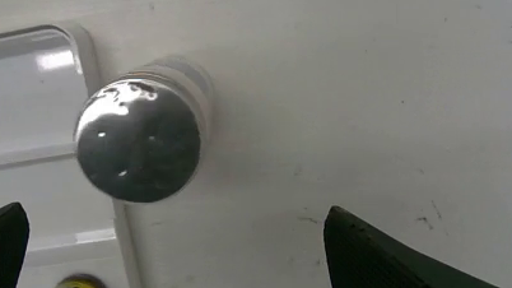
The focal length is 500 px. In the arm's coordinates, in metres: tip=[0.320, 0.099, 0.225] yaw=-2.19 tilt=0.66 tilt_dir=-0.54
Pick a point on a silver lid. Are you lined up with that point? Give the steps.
Silver lid: at (139, 142)
Where the gripper would land, going straight down: (191, 161)
Gap right in the image ~ -0.022 m
Gap up in the image ~ 0.007 m
Image right, in the arm's axes = (cos(yaw), sin(yaw)) = (cos(-2.19), sin(-2.19)) = (-0.580, -0.814)
Image up, in the arm's axes = (-sin(yaw), cos(yaw)) = (0.814, -0.580)
Move = gap right * image right + gap up * image up = -0.022 * (-0.580, -0.814) + 0.007 * (0.814, -0.580) = (0.018, 0.014) m
Target = tip + move = (0.320, 0.099) + (0.018, 0.014) = (0.338, 0.113) m
Distance to move = sqrt(0.018**2 + 0.014**2) = 0.023 m
Lined up (within 0.02 m)? 0.023 >= 0.02, so no
